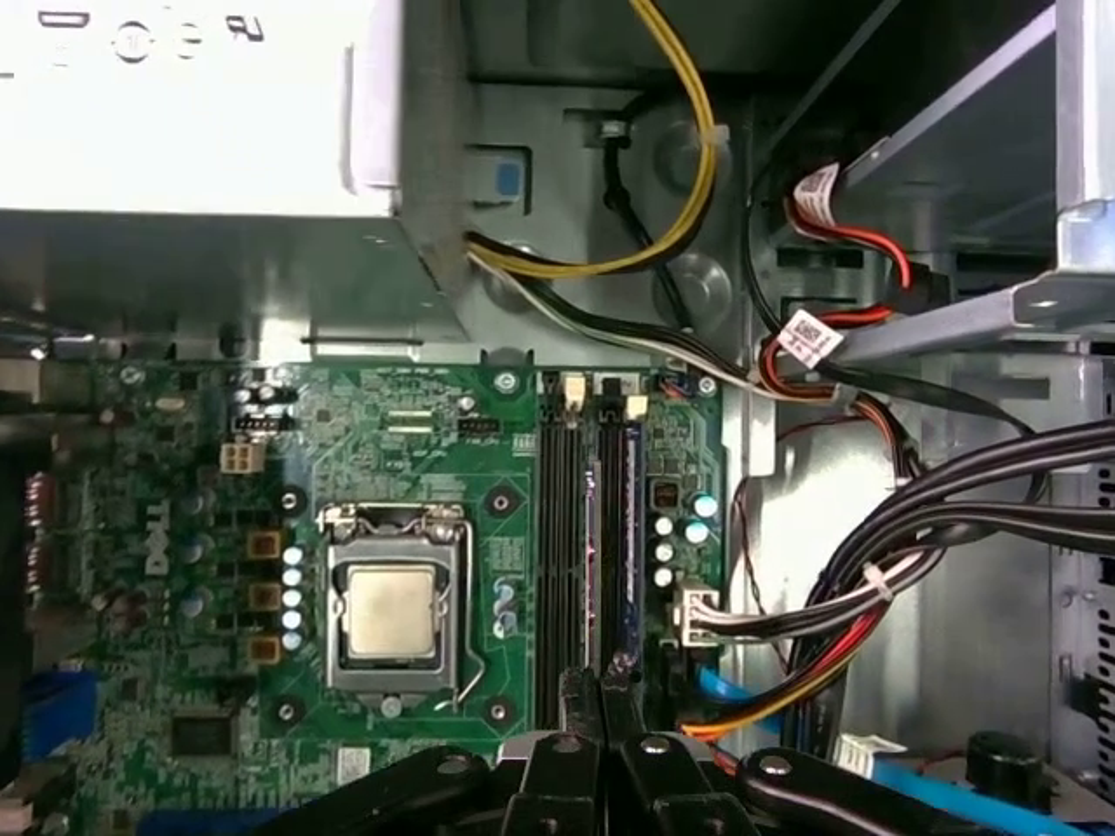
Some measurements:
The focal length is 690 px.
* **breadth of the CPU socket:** 4.9 cm.
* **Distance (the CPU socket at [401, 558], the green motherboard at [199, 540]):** 7.3 cm.
